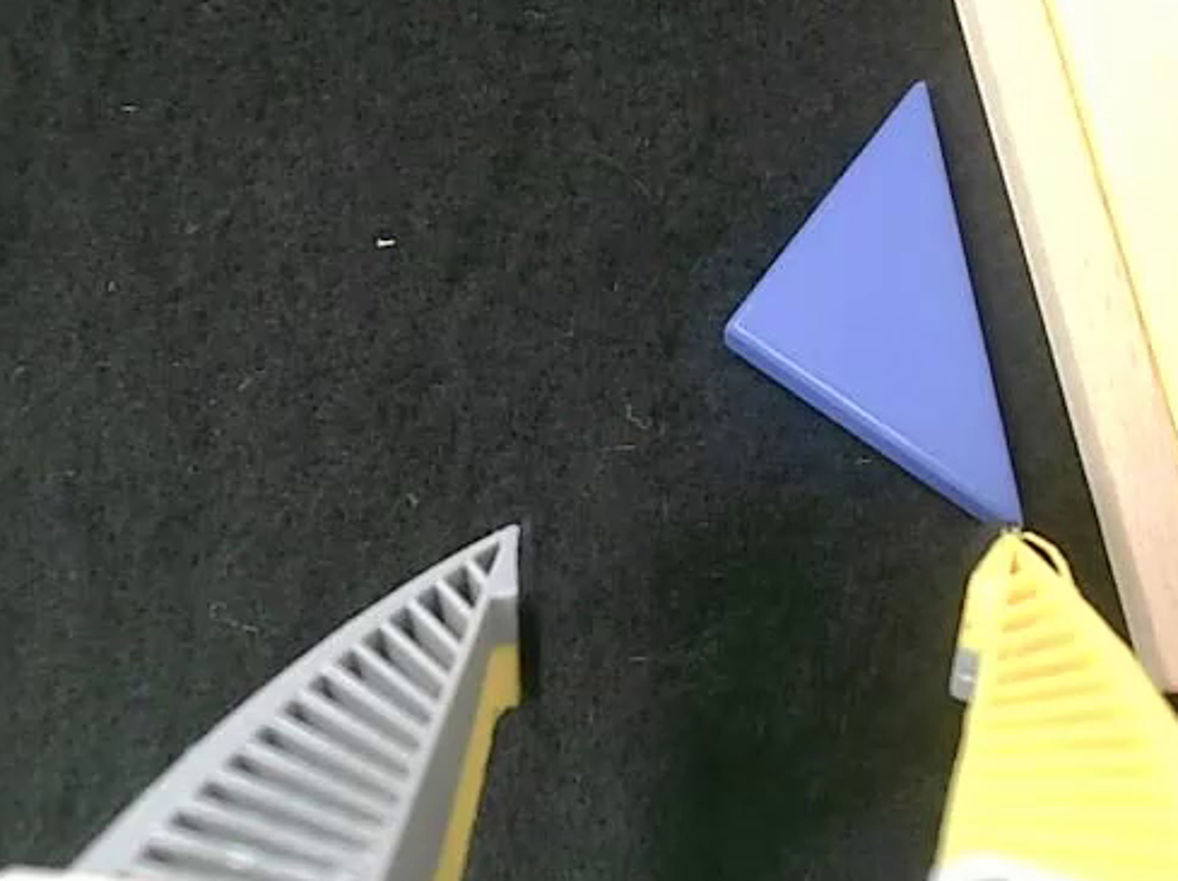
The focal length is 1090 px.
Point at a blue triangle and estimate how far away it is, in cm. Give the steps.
Location: (861, 321)
Endpoints: (739, 353), (971, 301)
Size in the image = √((971 - 739)² + (353 - 301)²) = 238 px
Physical size ≈ 3.2 cm
Distance from the camera = focal length · physical size / size in the image = 1090 · 3.2 / 238 = 14.7 cm
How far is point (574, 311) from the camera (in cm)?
16.3
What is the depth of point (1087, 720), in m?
0.10
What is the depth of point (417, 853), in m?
0.09
